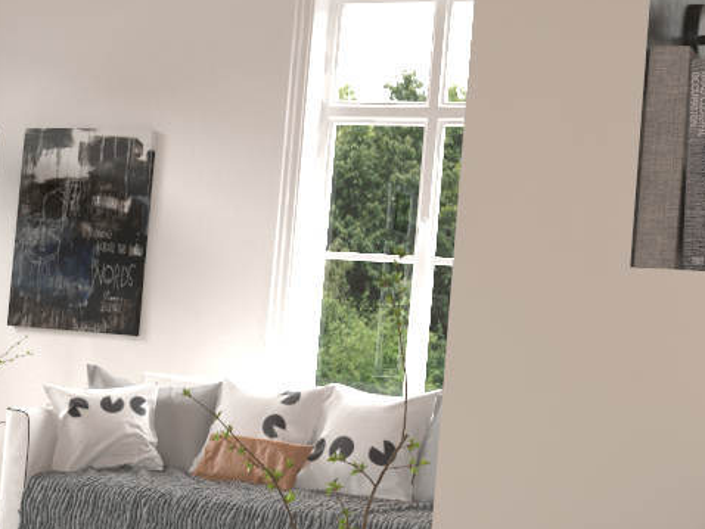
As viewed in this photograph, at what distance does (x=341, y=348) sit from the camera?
222 inches

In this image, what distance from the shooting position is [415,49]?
562cm

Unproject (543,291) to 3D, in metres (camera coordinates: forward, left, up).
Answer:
(1.61, -0.24, -0.03)

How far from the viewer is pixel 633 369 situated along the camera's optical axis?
1549mm

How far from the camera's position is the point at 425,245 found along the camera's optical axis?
548cm

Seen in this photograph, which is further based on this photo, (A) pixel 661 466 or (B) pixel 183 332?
(B) pixel 183 332

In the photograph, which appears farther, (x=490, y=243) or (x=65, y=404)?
(x=65, y=404)

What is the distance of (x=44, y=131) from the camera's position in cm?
610

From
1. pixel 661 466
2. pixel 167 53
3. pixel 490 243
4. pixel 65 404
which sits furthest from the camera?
pixel 167 53

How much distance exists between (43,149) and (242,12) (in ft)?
3.73

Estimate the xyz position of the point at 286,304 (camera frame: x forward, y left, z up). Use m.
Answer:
(5.57, 0.27, -0.17)

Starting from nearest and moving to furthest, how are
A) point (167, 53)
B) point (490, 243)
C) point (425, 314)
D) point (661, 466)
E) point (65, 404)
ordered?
point (661, 466), point (490, 243), point (65, 404), point (425, 314), point (167, 53)

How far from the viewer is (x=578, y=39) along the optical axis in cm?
161

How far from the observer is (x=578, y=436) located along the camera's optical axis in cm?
157

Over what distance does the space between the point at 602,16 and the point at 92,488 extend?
10.8 ft

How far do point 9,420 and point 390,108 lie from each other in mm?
2047

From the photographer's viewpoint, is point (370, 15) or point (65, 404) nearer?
point (65, 404)

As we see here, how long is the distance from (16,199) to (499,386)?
16.0 ft

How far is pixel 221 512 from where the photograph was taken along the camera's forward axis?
13.9 feet

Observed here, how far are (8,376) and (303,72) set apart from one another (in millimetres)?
1958

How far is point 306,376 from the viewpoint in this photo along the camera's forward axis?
567 centimetres

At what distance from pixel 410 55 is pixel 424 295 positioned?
1.04 m

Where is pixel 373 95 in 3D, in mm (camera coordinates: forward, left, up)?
(5686, -95, 732)
